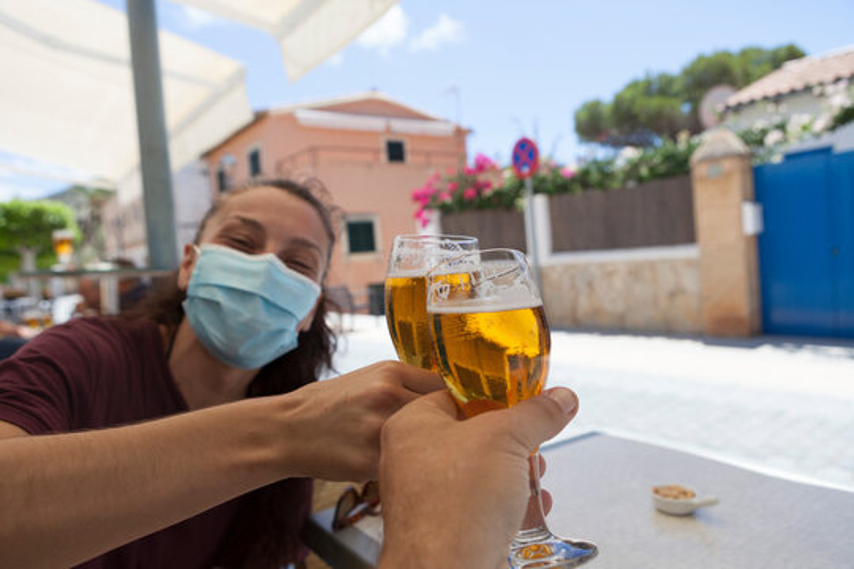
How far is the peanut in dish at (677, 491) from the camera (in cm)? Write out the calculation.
Opposite edges: (652, 492), (695, 492)
Actual size ≈ 8.4 cm
Size in the image = 695 - 652 = 43 px
Focal length ≈ 560 px
Distance = focal length × actual size / size in the image = 560 × 8.4 / 43 = 109.4 cm
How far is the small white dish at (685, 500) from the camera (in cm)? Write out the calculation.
Opposite edges: (651, 500), (719, 500)
Actual size ≈ 12.5 cm
Size in the image = 719 - 651 = 68 px
Distance = focal length × actual size / size in the image = 560 × 12.5 / 68 = 102.9 cm
